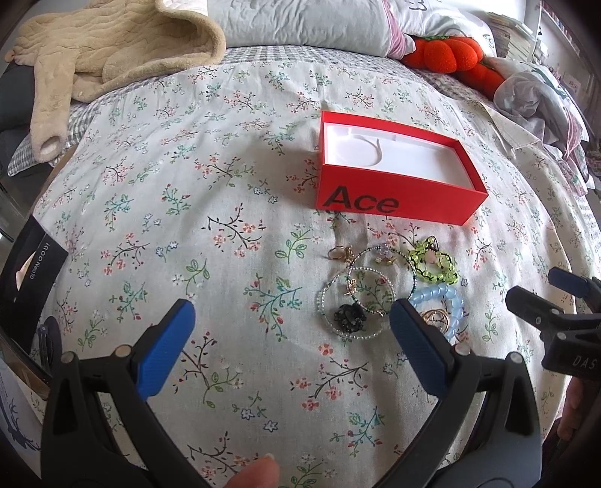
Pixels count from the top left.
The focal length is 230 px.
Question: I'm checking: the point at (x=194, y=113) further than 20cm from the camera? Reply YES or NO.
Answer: YES

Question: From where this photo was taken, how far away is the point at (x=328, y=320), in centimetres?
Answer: 16.9cm

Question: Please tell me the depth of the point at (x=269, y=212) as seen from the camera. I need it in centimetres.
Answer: 22.0cm

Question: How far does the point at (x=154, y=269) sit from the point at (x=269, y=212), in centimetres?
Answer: 12.1cm

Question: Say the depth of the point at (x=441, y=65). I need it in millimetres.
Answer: 484mm

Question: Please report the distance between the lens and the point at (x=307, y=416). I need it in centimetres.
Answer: 12.3cm

